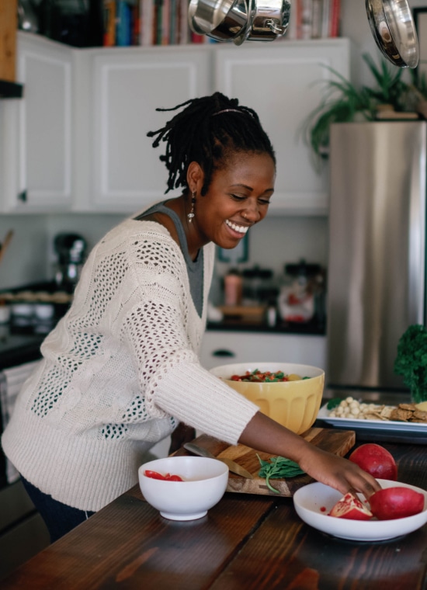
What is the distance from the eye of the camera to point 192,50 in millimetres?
3711

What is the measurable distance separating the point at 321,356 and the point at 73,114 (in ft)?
5.75

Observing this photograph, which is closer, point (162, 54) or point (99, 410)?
point (99, 410)

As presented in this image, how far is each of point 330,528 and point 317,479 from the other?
103 millimetres

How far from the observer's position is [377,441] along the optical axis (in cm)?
172

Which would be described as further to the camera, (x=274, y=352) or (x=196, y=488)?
(x=274, y=352)

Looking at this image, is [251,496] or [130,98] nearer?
[251,496]

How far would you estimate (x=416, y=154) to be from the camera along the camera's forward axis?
3229 mm

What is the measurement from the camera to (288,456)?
126cm

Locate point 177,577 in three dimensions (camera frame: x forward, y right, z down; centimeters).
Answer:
(105, -5, 39)

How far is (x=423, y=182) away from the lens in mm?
3232

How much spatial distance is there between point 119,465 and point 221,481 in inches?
19.2

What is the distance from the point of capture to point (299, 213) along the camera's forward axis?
370cm

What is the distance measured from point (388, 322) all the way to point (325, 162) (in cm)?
84

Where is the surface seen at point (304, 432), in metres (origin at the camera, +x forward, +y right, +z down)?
(1.67, 0.20, 0.30)

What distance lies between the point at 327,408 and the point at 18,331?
6.26 ft

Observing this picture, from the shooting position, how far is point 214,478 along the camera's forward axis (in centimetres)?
123

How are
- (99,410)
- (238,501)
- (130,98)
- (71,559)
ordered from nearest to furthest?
(71,559) < (238,501) < (99,410) < (130,98)

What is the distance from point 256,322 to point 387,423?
2.02m

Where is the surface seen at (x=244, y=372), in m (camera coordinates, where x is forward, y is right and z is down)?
(1.81, 0.07, 0.18)

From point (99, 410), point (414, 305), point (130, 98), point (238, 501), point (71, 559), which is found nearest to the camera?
point (71, 559)

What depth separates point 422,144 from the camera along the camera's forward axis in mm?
3223

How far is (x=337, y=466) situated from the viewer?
1229 mm
